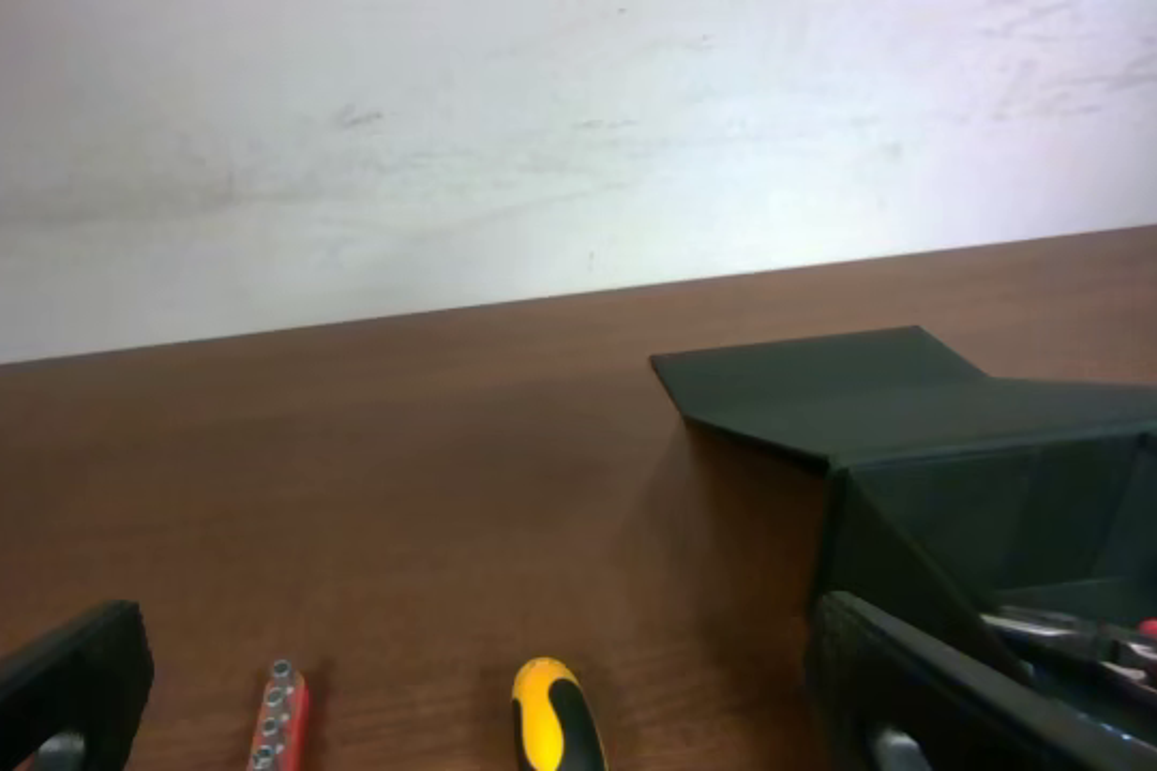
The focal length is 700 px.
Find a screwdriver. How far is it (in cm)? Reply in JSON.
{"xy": [549, 718], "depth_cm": 24.0}
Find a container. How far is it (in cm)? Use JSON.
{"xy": [954, 515], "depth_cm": 27.6}
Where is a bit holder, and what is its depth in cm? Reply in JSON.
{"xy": [277, 718], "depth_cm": 26.7}
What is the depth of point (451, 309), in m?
0.65
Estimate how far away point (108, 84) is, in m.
0.53
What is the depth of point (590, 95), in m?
0.56
